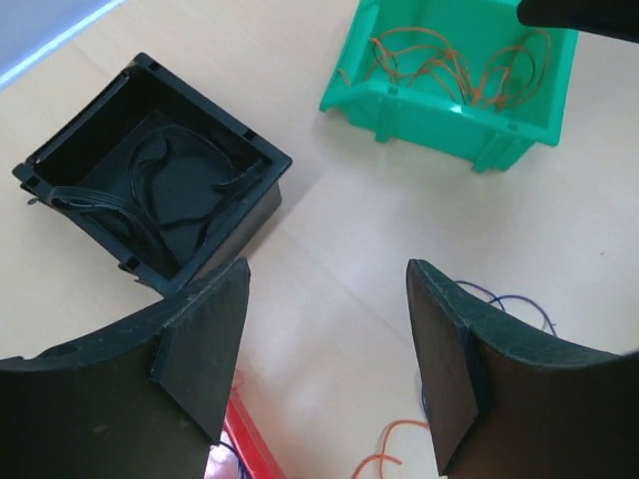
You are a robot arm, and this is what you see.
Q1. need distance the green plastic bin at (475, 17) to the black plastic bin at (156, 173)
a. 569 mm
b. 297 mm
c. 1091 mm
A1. b

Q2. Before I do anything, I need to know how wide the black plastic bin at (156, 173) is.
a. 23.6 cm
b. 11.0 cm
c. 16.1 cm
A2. c

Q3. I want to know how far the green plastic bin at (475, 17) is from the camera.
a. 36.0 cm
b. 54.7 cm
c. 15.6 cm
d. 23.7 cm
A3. a

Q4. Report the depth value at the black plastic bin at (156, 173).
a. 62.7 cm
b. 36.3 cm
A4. b

